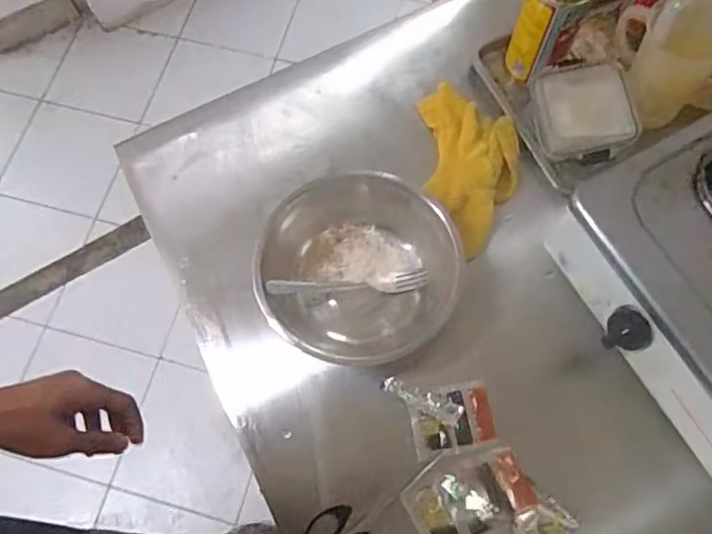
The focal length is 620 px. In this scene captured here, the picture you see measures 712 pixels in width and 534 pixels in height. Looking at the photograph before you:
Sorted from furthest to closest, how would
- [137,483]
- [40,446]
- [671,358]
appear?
[137,483] → [671,358] → [40,446]

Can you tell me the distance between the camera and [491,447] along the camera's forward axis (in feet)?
2.074

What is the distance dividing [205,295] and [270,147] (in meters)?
0.409

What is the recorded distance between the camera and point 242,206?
1568 mm

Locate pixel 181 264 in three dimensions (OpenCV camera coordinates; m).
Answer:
(-0.445, -0.006, 1.584)

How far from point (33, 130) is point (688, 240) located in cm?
172.3

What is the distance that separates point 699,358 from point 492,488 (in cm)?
23.7

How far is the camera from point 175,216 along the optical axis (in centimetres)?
156.4

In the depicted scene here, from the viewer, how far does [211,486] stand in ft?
4.656

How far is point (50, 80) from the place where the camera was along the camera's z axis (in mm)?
1776

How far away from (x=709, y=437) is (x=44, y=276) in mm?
1516

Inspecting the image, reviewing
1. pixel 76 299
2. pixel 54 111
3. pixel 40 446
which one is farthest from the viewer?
pixel 54 111

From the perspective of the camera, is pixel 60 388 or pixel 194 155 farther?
pixel 194 155

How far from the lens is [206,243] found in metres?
1.576

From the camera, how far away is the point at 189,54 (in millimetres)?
1848

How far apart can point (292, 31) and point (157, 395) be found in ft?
3.731

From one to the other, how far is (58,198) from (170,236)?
13.78 inches

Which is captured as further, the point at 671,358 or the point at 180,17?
the point at 180,17

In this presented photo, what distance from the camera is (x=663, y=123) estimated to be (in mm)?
733

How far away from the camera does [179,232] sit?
1.573m

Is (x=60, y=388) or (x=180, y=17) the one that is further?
(x=180, y=17)

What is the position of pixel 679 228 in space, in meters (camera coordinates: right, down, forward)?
(0.309, -0.037, 0.591)

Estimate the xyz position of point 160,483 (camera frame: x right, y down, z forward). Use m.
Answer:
(-0.449, 0.496, 1.424)
